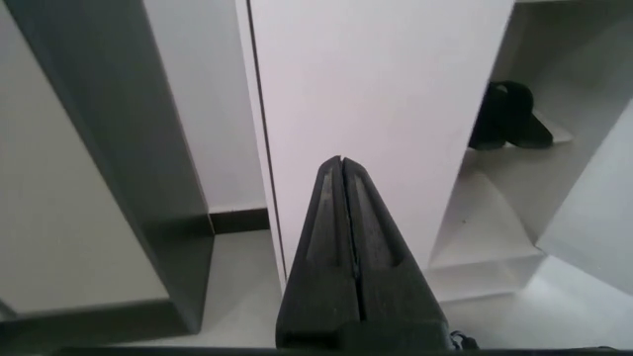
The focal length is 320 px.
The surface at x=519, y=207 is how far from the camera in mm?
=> 632 millimetres
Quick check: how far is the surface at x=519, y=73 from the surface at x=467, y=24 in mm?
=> 384 millimetres
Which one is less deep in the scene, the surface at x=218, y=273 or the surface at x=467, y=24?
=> the surface at x=467, y=24
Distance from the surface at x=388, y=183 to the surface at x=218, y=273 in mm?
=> 466 millimetres
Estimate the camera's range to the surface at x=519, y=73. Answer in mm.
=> 606 millimetres
